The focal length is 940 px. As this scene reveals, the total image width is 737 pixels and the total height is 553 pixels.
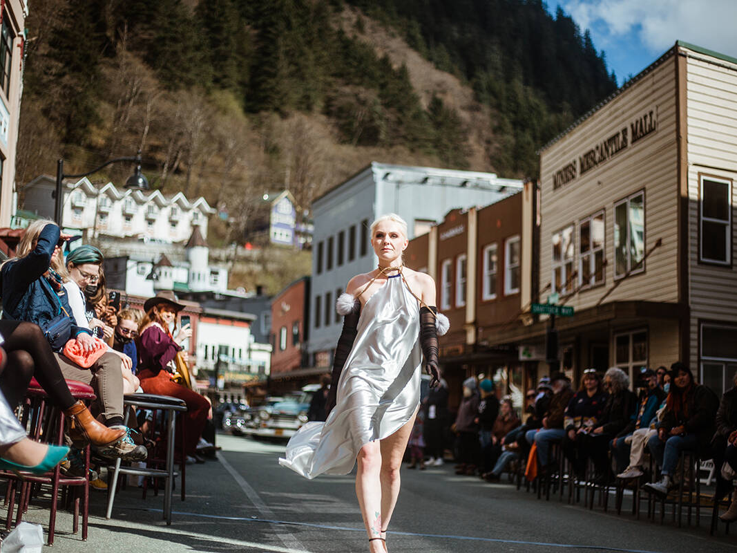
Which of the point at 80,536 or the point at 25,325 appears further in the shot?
the point at 80,536

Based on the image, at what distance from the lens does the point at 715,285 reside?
19.9m

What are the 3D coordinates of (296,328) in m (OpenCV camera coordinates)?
(-4.38, 3.18, 57.34)

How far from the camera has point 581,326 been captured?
21.6 meters

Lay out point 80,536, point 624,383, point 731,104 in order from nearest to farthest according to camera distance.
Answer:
1. point 80,536
2. point 624,383
3. point 731,104

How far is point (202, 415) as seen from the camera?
9.33 meters

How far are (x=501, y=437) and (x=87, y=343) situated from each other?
475 inches

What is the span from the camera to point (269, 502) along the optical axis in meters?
9.48

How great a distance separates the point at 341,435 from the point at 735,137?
1737 cm

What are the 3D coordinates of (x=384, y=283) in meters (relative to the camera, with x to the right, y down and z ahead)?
(0.10, 0.04, 6.14)

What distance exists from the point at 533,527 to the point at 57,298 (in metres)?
4.83

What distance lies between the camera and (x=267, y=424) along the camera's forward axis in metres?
29.0

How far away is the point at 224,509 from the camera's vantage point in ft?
27.6

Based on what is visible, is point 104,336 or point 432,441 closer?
point 104,336

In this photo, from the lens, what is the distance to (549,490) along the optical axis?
1285cm

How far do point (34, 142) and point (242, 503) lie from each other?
139ft

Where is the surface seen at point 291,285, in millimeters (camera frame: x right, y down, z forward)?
(-4875, 545, 59220)

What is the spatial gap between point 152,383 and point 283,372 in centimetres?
4672

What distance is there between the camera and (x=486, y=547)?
6978 mm

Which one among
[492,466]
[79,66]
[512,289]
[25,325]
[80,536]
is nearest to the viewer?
[25,325]

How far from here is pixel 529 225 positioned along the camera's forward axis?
2818 centimetres

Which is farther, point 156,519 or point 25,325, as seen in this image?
point 156,519

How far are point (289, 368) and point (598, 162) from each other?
121ft
